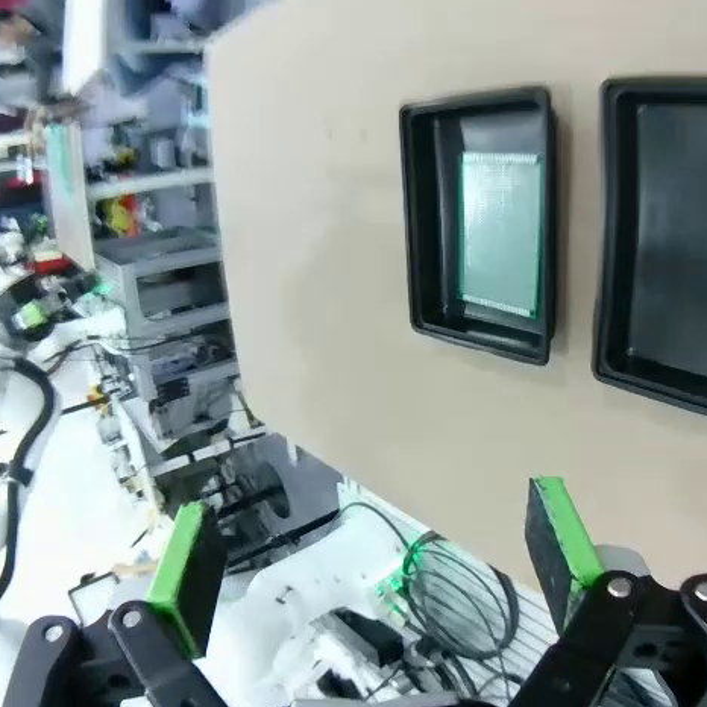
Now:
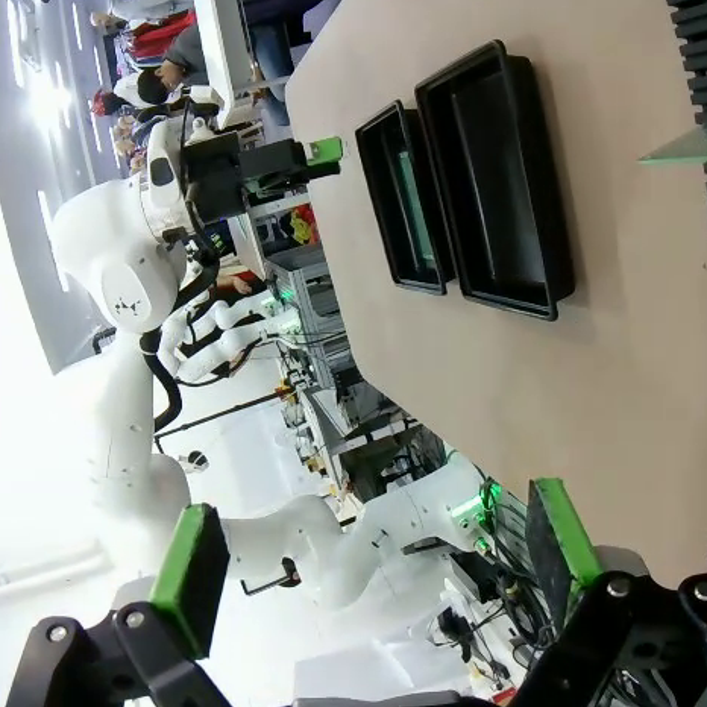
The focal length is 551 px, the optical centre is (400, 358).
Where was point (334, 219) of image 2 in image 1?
[257, 217]
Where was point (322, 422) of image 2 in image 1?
[141, 439]
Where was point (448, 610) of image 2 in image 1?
[328, 672]
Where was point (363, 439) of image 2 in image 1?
[185, 459]
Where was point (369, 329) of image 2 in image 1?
[292, 366]
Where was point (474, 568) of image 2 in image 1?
[368, 629]
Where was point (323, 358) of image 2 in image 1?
[147, 368]
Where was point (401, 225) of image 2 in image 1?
[438, 250]
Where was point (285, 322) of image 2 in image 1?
[108, 323]
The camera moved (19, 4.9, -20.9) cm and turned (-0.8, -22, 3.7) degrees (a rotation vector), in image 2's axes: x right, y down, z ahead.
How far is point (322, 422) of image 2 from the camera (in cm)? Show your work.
Same point in image 1: (141, 439)
Lens distortion: too large to triangulate
Depth by eye ≈ 275.7 cm
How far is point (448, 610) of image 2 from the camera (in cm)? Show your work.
Same point in image 1: (328, 672)
Lens distortion: too large to triangulate
Depth by eye ≈ 131.1 cm
